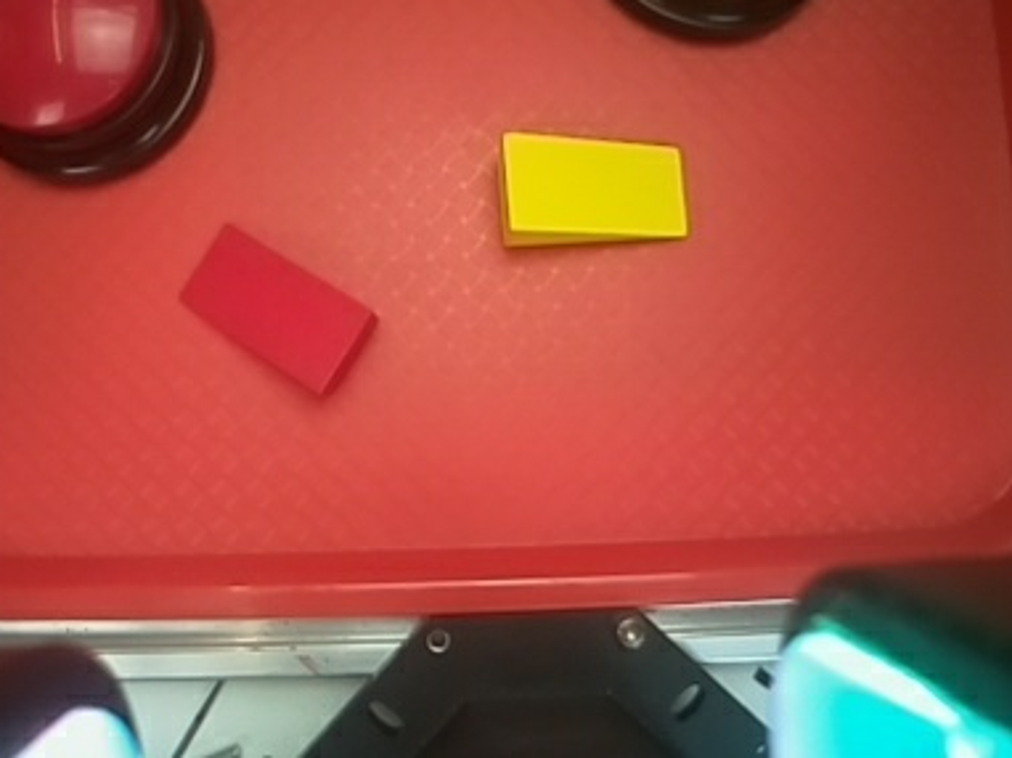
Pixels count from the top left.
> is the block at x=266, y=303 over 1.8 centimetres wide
Yes
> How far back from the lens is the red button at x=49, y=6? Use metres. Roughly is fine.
0.26 metres
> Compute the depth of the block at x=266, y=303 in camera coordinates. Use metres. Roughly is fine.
0.28 metres
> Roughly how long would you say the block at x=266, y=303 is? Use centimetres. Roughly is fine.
6 centimetres
